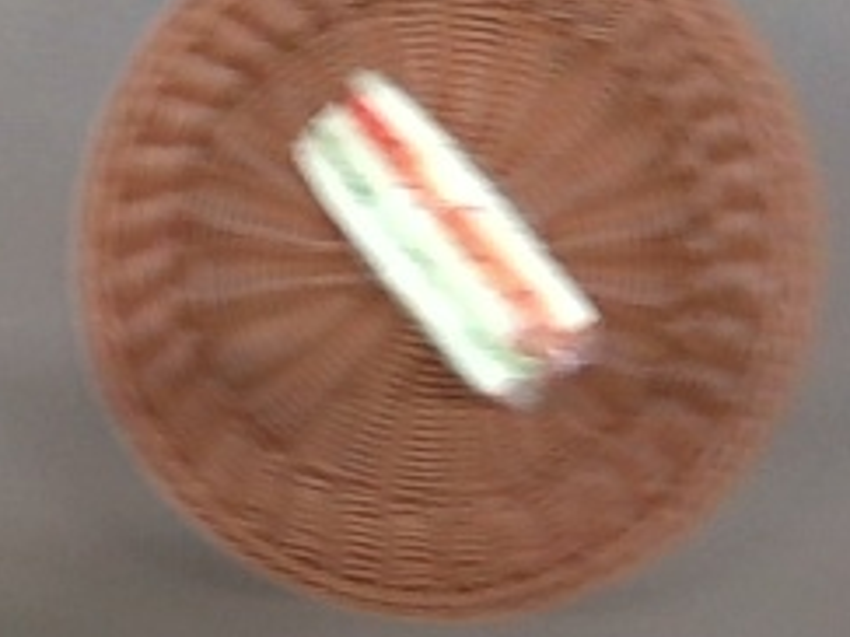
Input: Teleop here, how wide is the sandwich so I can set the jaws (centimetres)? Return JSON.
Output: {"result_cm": 5.4}
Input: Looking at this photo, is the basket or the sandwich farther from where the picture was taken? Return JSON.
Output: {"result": "basket"}
